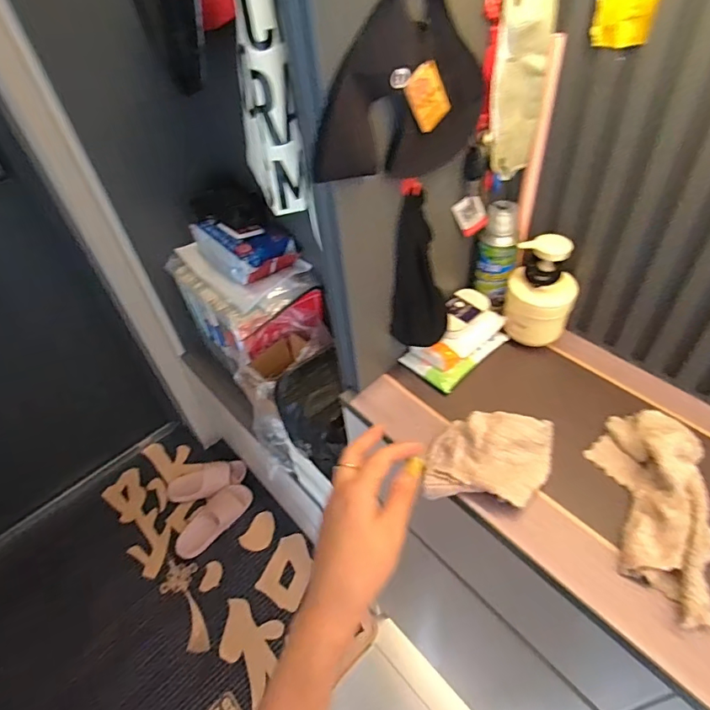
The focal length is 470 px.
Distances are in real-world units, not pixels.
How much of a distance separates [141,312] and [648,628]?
120.3 cm

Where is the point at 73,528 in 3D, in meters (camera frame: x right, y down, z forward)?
(-0.857, 0.524, 1.502)

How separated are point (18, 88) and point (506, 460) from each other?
1023mm

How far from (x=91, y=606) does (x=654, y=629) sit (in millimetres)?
1506

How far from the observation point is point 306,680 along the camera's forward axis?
0.300 metres

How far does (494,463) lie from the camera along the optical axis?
483mm

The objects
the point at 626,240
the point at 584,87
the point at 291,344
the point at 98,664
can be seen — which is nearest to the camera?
the point at 584,87

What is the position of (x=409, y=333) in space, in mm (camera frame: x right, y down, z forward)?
(65, -26, 556)

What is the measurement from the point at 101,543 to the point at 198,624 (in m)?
0.411

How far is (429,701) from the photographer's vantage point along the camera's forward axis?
3.885 feet

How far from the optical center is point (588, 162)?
0.482 metres

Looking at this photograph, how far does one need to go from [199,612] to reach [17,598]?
0.523 meters

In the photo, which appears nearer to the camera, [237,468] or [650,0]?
[650,0]

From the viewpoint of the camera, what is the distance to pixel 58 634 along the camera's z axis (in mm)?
1374

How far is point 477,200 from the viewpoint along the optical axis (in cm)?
52.0

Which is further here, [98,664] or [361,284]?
[98,664]

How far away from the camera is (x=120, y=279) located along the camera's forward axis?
3.707 ft

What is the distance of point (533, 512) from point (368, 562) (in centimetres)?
20.9

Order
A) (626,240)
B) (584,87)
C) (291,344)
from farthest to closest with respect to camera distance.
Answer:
(291,344)
(626,240)
(584,87)

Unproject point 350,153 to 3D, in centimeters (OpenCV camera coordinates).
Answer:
(-0.3, -16.0, 36.7)

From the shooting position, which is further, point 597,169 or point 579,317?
point 579,317

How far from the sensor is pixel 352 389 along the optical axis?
58.8cm

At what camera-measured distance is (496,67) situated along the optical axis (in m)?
0.419
